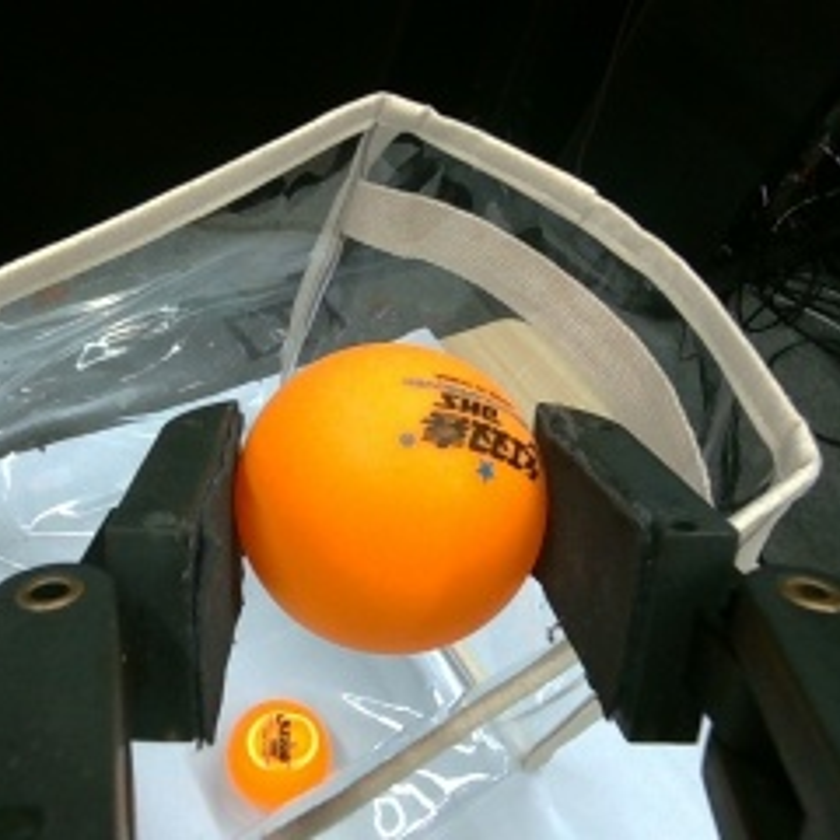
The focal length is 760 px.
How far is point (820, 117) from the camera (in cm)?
139.4
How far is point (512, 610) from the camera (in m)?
0.37
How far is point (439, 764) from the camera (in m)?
0.32
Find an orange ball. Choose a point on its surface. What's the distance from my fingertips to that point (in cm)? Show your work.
Where the fingertips would meet: pixel (384, 463), depth ≈ 11.2 cm
Orange ball: pixel (281, 740), depth ≈ 28.5 cm
Forward = object depth - fingertip depth = 28.5 - 11.2 = 17.3 cm
Right of the fingertips ≈ -2.5 cm
Down from the fingertips ≈ 11.4 cm
Total distance = √(forward² + right² + down²) = √(17.3² + (-2.5)² + 11.4²) = 20.9 cm
